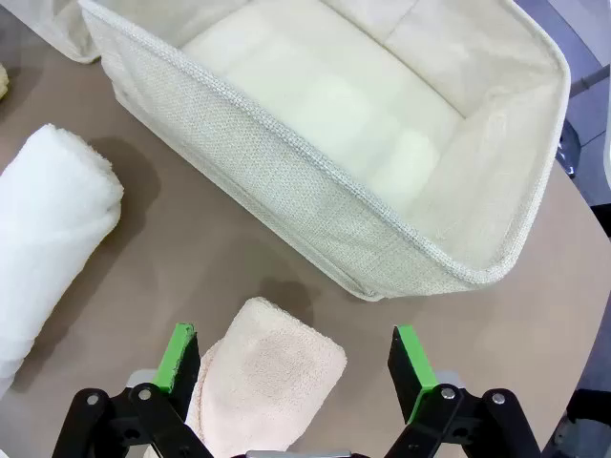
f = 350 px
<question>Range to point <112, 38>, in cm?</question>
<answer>Looking through the camera, point <112, 38> is about 13.8 cm away.</answer>
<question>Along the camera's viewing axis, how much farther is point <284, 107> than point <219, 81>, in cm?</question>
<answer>With point <219, 81> set to zero depth, point <284, 107> sits at 13.4 cm.</answer>
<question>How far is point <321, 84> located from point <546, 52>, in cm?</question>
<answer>Going straight from point <321, 84> to point <546, 52> covers 19.3 cm.</answer>
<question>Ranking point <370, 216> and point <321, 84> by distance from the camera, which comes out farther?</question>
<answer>Between point <370, 216> and point <321, 84>, the one lying at greater depth is point <321, 84>.</answer>
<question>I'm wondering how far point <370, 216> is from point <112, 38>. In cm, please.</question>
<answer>The estimated distance from point <370, 216> to point <112, 38> is 15.8 cm.</answer>
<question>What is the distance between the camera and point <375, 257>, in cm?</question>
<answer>The depth of point <375, 257> is 17.5 cm.</answer>
